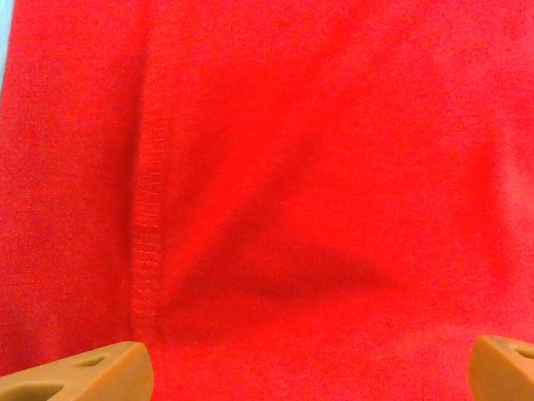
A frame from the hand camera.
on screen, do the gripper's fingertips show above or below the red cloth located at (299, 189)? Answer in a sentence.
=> In the photo, the gripper's fingertips are below the red cloth located at (299, 189).
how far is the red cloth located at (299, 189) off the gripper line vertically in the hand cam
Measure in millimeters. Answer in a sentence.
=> In the wrist view, the vertical jog that puts the tool tip in line with the red cloth is 23mm up.
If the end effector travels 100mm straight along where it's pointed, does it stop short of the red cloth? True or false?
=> false
